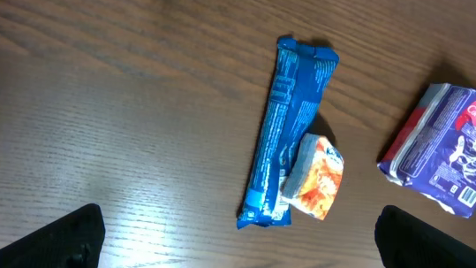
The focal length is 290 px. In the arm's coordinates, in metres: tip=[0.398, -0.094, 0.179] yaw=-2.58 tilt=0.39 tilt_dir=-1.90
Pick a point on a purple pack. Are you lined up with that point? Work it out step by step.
Purple pack: at (446, 155)
Going straight down, the gripper lands at: (175, 115)
Error right in the picture ~ 0.274 m
Error up in the picture ~ -0.045 m
Picture right, in the arm's axes = (cos(yaw), sin(yaw)) = (cos(-2.58), sin(-2.58)) = (-0.846, -0.533)
Picture up, in the arm's axes = (-sin(yaw), cos(yaw)) = (0.533, -0.846)
Move = error right * picture right + error up * picture up = 0.274 * (-0.846, -0.533) + (-0.045) * (0.533, -0.846) = (-0.256, -0.108) m
Goal = tip + move = (0.398, -0.094) + (-0.256, -0.108) = (0.142, -0.202) m
Distance to move = sqrt((-0.256)**2 + (-0.108)**2) = 0.278 m
Lined up (within 0.02 m)? 0.278 >= 0.02, so no
